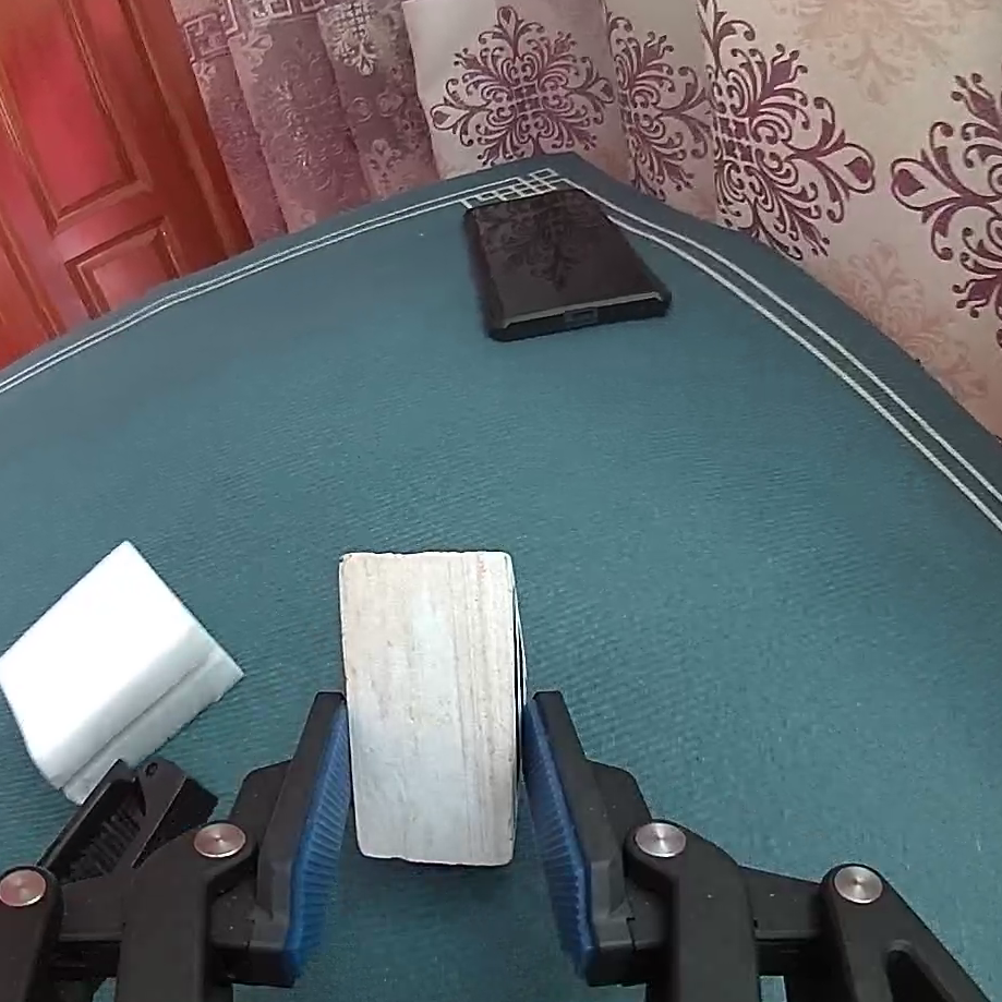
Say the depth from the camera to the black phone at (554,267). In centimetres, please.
The depth is 28.4 centimetres.
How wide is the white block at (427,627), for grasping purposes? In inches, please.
1.2 inches or so.
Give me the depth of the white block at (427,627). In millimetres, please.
Approximately 112 millimetres.
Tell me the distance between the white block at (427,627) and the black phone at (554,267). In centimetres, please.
22.9 centimetres or so.
